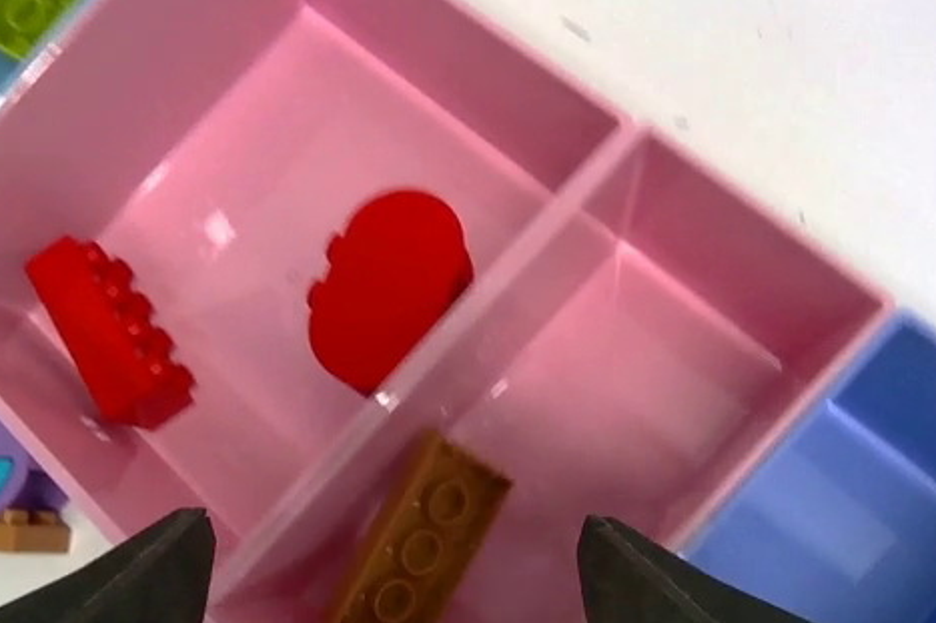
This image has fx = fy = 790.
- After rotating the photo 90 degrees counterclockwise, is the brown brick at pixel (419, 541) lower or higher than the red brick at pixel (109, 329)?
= higher
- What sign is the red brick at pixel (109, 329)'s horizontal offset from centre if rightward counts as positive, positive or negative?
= negative
